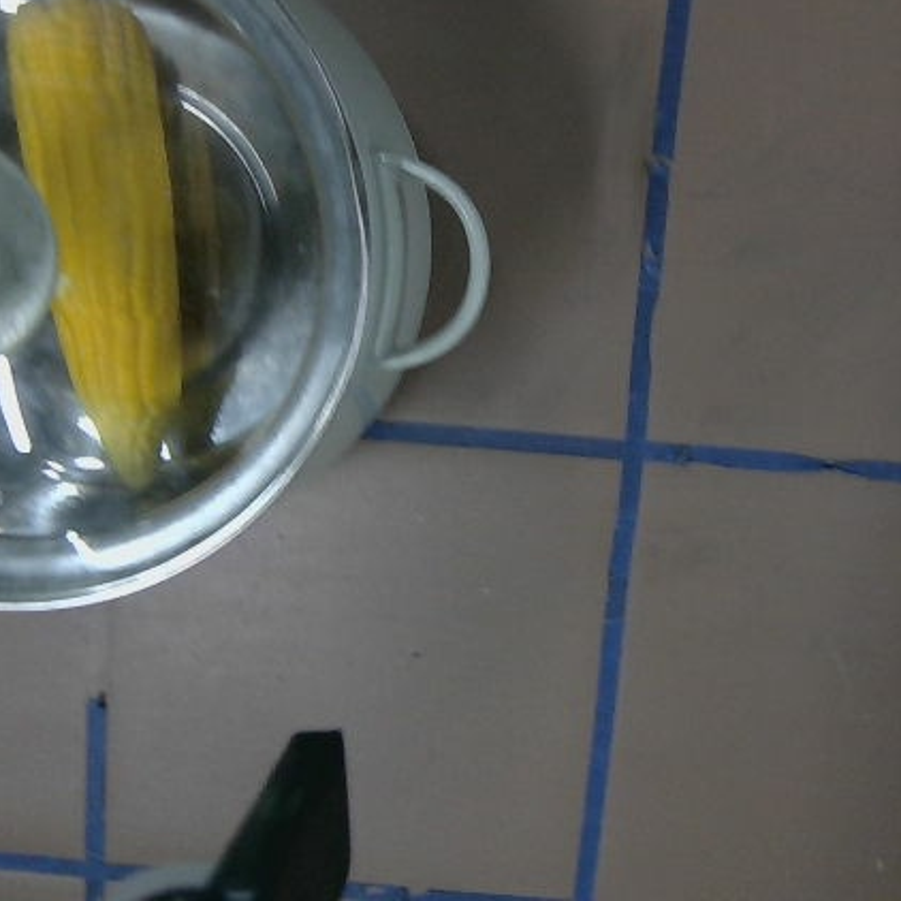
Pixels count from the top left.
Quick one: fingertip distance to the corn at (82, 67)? 0.306m
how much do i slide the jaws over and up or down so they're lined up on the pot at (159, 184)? 0.162m left; 0.109m up
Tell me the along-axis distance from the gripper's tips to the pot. 0.217m
